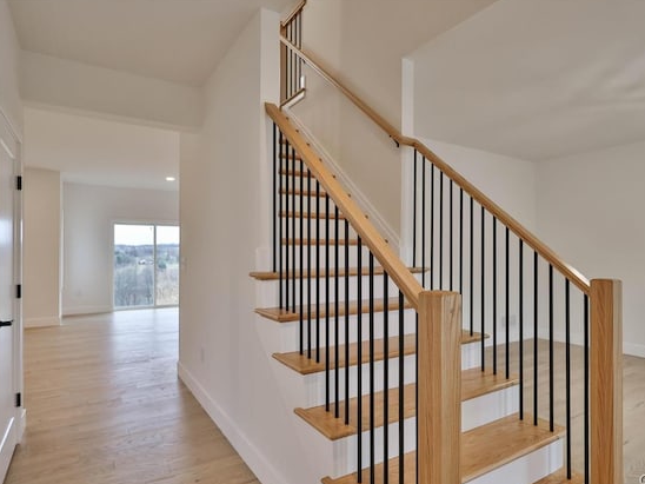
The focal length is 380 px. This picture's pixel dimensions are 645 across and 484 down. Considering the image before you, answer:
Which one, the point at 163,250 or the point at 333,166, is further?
the point at 163,250

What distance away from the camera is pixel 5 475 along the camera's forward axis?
205 centimetres

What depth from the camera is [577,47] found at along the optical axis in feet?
7.97

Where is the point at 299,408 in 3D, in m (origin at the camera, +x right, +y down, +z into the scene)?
(-0.11, 0.75, 1.73)

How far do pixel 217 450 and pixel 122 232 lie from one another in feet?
22.5

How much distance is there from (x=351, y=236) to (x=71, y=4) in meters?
2.35

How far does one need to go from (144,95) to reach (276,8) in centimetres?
132

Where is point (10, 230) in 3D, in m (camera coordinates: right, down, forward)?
(-1.93, -0.07, 2.28)

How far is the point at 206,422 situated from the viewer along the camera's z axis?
2.77 meters

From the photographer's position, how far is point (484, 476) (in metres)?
1.62

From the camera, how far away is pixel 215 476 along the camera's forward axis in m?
2.13

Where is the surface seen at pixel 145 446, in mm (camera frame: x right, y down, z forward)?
(-1144, 1318, 2416)

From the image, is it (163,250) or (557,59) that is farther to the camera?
(163,250)

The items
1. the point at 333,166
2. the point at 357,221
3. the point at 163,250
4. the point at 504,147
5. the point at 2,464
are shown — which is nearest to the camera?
the point at 357,221

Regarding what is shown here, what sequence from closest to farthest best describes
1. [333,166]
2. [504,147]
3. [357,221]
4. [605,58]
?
[357,221]
[605,58]
[333,166]
[504,147]

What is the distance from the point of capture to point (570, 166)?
16.5ft

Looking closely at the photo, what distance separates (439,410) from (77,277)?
8.21 metres

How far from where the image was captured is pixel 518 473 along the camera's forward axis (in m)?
1.75

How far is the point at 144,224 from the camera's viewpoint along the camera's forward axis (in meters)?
8.25

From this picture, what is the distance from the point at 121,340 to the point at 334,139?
13.5 ft

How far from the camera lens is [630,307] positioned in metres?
4.59

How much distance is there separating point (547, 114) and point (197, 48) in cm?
304
